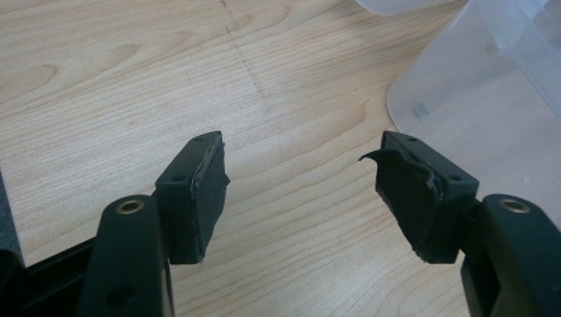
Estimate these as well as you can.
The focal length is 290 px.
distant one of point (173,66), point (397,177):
Point (173,66)
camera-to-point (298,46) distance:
21.6 centimetres
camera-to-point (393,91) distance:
20.8 centimetres
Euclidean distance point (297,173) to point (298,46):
9.9 centimetres
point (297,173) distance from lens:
18.4 centimetres
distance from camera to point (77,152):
16.5 centimetres
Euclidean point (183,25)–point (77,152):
11.1 centimetres
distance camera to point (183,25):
20.4 centimetres
